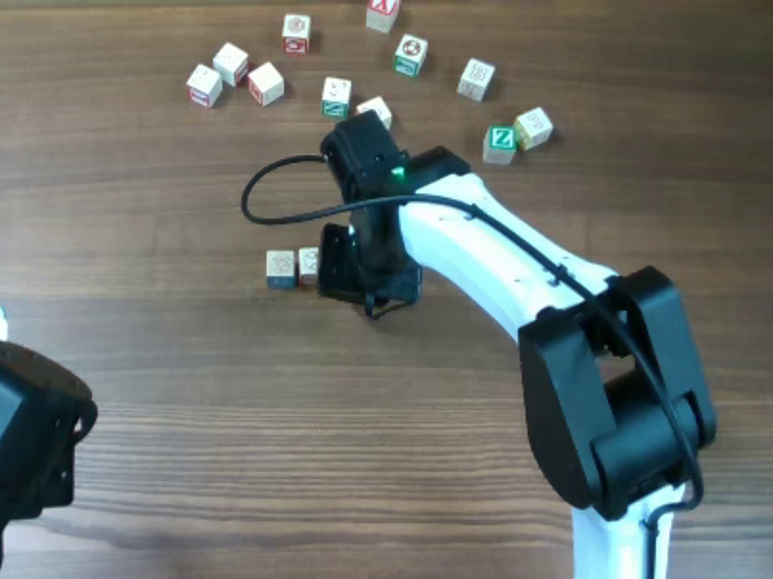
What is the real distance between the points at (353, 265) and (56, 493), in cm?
37.6
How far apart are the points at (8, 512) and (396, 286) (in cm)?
50.6
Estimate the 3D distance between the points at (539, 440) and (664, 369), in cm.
8.5
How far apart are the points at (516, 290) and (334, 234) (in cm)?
32.7
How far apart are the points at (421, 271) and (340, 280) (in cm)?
8.2
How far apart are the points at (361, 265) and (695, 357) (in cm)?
34.5
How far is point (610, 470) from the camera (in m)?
0.508
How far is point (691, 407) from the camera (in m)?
0.514
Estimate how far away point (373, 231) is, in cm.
67.6
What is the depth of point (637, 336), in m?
0.541
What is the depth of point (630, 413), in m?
0.514
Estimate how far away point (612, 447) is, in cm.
50.8
